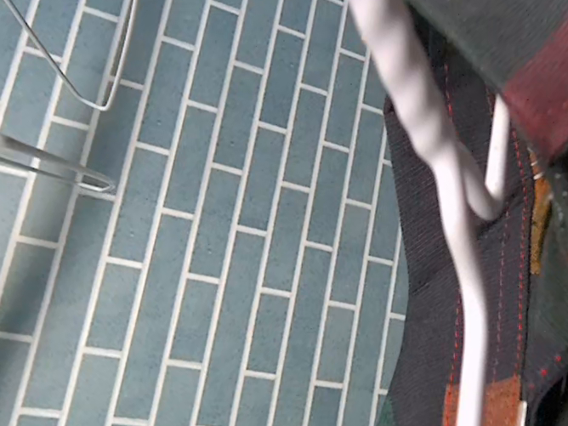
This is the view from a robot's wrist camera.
Question: Point (227, 385): less than 30 centimetres from camera? Reply YES or NO.
Answer: NO

Question: How far away does point (156, 413) sit from the point where this was shot? (Unit: cm)
Answer: ~66.9 centimetres

Question: what is distance of point (115, 19) to the camera
(Unit: cm)
Answer: ~75.0 centimetres

Question: Camera distance of point (181, 331)? (Unit: cm)
Answer: ~69.0 centimetres

